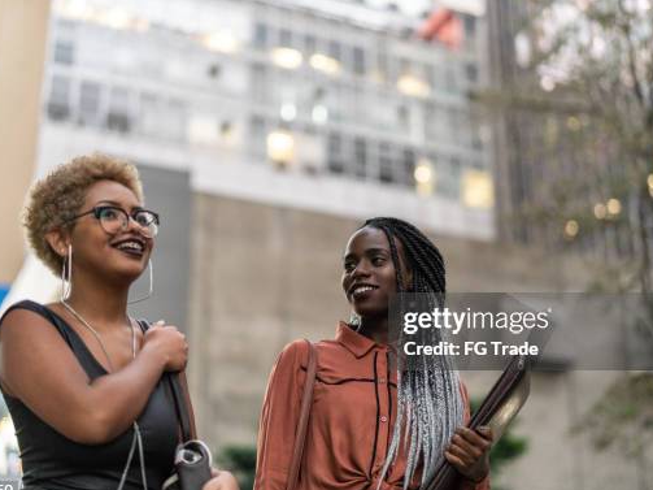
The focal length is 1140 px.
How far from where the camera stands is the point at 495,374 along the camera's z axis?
13.8 ft

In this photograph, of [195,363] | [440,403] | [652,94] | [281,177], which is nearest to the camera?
[440,403]

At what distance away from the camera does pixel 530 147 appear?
73.2ft

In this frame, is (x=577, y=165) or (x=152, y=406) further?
(x=577, y=165)

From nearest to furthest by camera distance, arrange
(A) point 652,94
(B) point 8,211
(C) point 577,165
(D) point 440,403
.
1. (D) point 440,403
2. (A) point 652,94
3. (C) point 577,165
4. (B) point 8,211

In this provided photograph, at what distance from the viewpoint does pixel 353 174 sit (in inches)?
1950

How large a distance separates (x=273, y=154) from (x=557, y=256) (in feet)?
53.5

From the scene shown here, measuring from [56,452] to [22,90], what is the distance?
38.8 meters

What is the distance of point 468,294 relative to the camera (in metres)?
4.23

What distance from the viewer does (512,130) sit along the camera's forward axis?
87.2 ft

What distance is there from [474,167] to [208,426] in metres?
26.2

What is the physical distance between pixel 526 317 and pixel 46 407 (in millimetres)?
1558

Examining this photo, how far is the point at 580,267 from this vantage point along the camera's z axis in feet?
118

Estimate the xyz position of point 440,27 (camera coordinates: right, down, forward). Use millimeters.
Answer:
(5664, -10750, 56626)

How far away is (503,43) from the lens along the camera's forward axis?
2187 inches

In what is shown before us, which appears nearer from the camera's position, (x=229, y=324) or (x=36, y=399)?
(x=36, y=399)

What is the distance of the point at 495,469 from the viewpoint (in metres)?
22.6

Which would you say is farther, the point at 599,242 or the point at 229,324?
the point at 599,242

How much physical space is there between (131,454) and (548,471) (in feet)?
92.0

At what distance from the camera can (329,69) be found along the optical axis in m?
50.5

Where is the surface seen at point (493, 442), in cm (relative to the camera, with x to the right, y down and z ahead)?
(55, 64, 373)

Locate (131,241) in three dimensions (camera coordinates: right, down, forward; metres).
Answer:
(-0.62, -0.01, 3.65)

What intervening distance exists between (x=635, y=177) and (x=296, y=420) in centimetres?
1565
